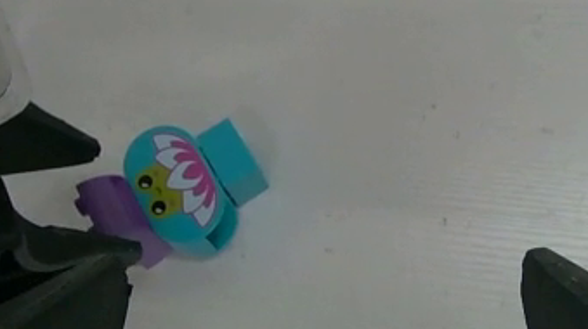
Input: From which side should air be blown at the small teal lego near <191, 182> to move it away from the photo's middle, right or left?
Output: right
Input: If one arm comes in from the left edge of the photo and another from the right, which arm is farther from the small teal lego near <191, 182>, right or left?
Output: right
